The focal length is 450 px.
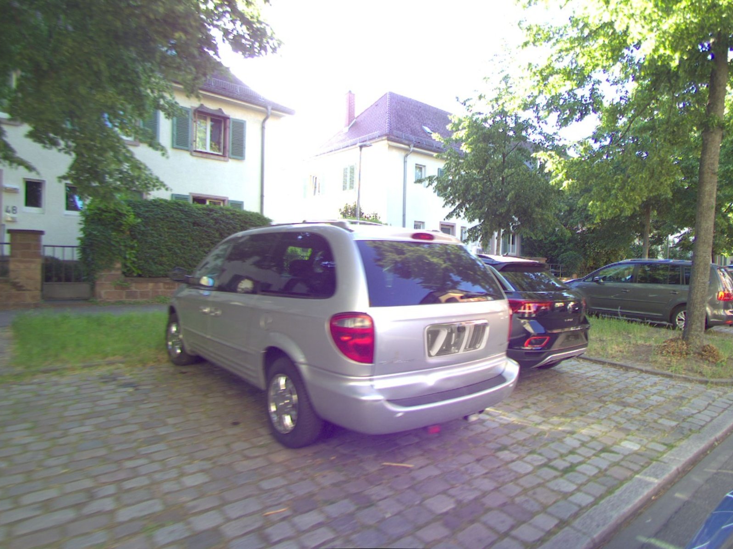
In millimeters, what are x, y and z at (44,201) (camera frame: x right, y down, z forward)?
(-8932, -1948, 12803)

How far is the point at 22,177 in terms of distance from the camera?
1253 centimetres

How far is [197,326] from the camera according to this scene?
5075 mm

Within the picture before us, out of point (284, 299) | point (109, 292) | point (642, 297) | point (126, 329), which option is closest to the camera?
point (284, 299)

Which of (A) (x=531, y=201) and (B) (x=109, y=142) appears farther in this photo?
(A) (x=531, y=201)

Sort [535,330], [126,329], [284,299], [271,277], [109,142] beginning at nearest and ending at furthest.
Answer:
[284,299], [271,277], [535,330], [109,142], [126,329]

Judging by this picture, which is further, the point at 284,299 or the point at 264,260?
the point at 264,260

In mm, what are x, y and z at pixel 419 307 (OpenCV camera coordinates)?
(361, 216, 3084)

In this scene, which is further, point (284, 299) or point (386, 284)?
point (284, 299)

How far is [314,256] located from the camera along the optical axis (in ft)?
11.4

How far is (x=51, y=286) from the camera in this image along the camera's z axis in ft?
32.7

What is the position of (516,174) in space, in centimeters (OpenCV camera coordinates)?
(378, -244, 1135)

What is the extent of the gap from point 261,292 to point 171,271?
1976 millimetres

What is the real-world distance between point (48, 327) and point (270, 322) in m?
4.88

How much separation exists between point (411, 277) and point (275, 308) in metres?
1.18

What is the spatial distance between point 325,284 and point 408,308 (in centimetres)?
62

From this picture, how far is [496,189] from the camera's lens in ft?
41.1

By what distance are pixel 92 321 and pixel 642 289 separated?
11620mm

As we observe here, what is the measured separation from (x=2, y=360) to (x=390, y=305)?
515 centimetres

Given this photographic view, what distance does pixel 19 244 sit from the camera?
9289mm

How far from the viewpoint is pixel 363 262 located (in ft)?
10.3

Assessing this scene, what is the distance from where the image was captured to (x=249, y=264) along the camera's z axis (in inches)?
168

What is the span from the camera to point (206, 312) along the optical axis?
4.81m
